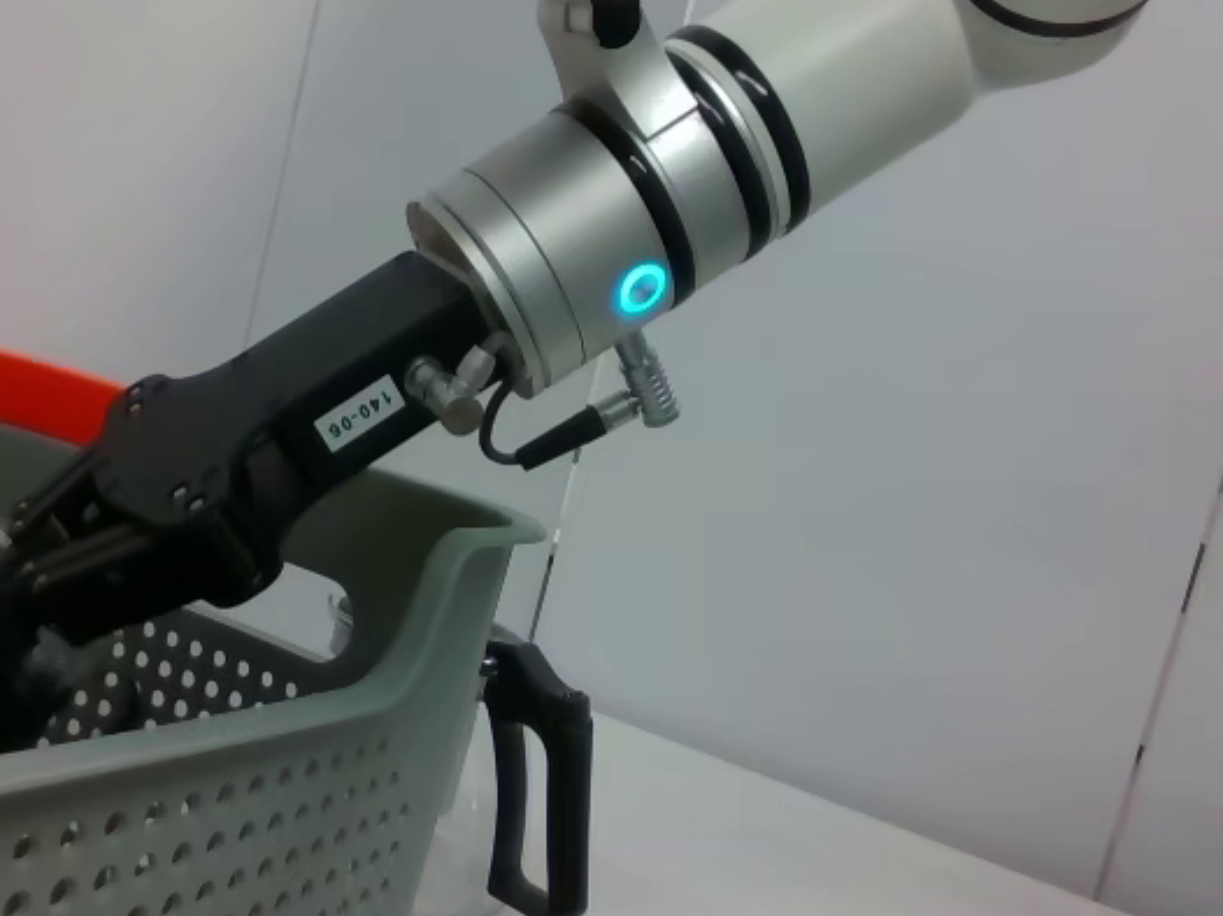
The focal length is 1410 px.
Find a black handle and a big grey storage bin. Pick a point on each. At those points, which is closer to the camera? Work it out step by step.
Black handle: at (528, 696), depth ≈ 55.5 cm
Big grey storage bin: at (217, 859), depth ≈ 28.5 cm
Compare the depths: 28.5 < 55.5
Closer to the camera: big grey storage bin
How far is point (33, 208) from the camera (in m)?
0.537
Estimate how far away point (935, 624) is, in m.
0.874
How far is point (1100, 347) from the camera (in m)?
0.824
